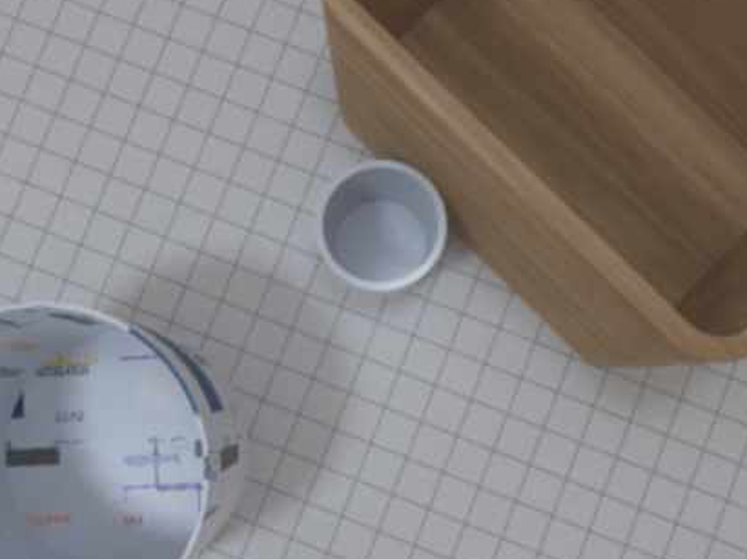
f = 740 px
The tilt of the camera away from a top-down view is 8 deg.
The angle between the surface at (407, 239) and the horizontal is 0 deg.
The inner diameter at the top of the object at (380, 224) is 1.8 inches.
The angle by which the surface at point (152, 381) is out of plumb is 90 deg.
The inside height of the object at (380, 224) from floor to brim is 1.8 inches.
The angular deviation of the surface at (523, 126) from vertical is 90 deg.
